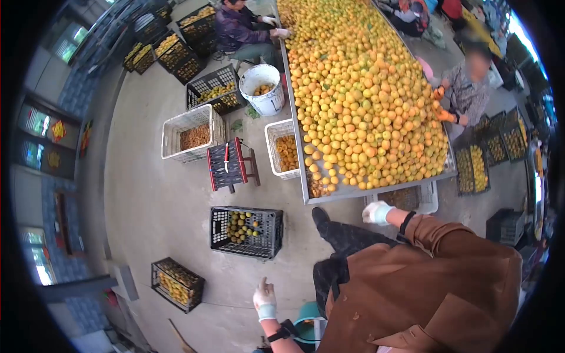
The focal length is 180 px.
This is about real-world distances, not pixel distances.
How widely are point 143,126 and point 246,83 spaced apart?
1278 mm

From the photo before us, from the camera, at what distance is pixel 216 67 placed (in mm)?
1303

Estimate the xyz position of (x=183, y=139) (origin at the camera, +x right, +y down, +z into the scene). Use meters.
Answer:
(-0.946, -0.257, 1.459)

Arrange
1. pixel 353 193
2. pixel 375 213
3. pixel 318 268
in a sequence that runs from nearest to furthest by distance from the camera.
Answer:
1. pixel 375 213
2. pixel 318 268
3. pixel 353 193

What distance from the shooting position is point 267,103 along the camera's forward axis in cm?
122.0

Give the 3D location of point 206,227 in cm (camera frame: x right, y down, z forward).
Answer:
(-64.3, 47.7, 129.5)

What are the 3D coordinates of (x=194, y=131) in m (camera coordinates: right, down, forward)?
(-0.832, -0.328, 1.464)

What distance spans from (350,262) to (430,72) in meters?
2.00

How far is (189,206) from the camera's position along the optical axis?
1.36 meters

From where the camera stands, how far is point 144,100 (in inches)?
55.52

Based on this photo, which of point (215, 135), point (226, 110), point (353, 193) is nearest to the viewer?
point (353, 193)

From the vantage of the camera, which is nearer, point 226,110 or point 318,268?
point 318,268

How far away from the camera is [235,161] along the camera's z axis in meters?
1.14

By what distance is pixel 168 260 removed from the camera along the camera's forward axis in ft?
4.07

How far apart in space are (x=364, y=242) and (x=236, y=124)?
1304 millimetres

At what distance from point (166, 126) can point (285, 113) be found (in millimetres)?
1034

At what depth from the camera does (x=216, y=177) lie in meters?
1.13

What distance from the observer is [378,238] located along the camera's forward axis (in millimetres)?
522

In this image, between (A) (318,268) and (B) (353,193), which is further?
(B) (353,193)

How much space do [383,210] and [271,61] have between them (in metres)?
1.32

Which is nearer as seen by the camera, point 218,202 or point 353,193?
point 353,193

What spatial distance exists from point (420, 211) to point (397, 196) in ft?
0.78

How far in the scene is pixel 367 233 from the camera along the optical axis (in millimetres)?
586
